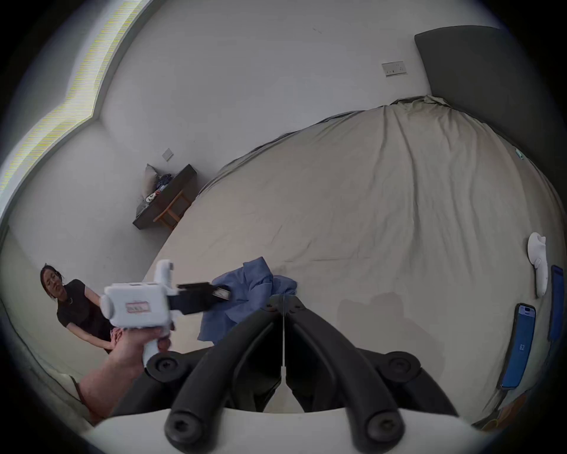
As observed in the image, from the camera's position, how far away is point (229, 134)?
1250 mm

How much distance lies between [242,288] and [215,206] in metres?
0.672

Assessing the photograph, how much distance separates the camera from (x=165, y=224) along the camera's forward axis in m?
1.452

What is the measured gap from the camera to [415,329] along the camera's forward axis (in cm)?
16.9

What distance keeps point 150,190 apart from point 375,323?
2.193 meters

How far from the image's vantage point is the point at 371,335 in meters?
0.201

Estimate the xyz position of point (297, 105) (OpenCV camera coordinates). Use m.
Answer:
(0.103, -0.874, 1.003)

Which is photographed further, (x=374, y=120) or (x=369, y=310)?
(x=374, y=120)

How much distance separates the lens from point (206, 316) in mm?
281

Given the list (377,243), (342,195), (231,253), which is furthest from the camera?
(231,253)

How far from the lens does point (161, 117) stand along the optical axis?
44.04 inches

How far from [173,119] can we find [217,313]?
67.91 inches

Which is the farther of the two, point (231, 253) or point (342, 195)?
point (231, 253)

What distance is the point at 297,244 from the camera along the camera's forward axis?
1.327ft

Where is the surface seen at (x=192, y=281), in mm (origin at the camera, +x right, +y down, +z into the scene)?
(-324, 191, 519)

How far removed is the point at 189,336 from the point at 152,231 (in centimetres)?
210.8

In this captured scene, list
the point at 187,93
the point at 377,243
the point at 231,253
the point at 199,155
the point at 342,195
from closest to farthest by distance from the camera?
the point at 377,243, the point at 342,195, the point at 231,253, the point at 187,93, the point at 199,155

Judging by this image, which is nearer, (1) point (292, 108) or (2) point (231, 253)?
(2) point (231, 253)

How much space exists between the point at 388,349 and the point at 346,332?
0.247 ft

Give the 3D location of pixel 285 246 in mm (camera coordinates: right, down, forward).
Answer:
(6, 49, 419)

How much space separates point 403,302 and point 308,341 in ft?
0.790

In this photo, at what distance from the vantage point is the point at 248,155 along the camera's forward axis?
128.2 cm

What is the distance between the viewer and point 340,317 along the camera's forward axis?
247 millimetres
